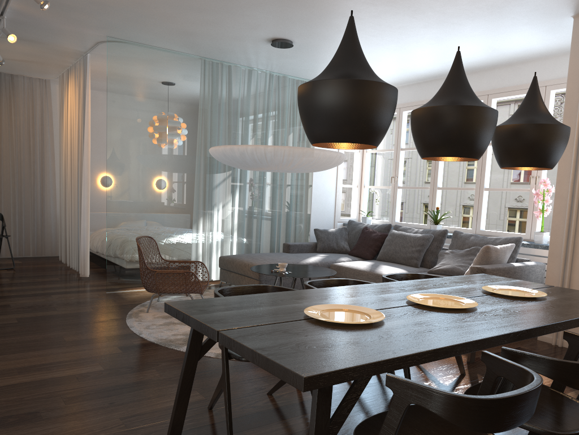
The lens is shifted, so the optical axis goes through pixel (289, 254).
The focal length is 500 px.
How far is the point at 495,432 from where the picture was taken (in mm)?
1417

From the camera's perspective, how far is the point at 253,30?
16.2 ft

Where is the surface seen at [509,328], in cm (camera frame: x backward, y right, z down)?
(-214, 94, 31)

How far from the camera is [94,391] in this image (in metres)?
2.95

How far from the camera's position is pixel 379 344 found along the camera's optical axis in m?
1.81

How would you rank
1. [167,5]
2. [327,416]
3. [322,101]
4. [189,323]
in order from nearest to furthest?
[327,416] < [322,101] < [189,323] < [167,5]

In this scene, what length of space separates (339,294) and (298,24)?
3125 millimetres

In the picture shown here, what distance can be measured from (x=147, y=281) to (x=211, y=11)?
8.28 feet

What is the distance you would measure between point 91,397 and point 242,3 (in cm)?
333

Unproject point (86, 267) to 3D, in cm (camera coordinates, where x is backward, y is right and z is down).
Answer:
(-629, -255, 16)

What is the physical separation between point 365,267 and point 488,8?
109 inches

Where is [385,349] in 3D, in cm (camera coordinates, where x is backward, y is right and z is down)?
(-176, 34, 33)

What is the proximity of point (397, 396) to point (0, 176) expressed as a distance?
772 cm

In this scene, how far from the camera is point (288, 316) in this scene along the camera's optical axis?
217 centimetres

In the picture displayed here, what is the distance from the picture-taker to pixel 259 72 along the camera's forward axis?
645cm

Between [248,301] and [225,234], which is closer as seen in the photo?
[248,301]

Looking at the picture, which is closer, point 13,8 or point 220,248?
point 13,8

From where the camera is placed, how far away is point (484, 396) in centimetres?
139

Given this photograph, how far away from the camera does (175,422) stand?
2404 millimetres

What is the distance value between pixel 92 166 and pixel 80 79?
7.87 feet

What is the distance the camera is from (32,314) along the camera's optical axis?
462 cm

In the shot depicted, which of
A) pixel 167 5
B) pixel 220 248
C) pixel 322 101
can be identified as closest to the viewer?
pixel 322 101

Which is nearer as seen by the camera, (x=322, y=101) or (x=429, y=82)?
(x=322, y=101)
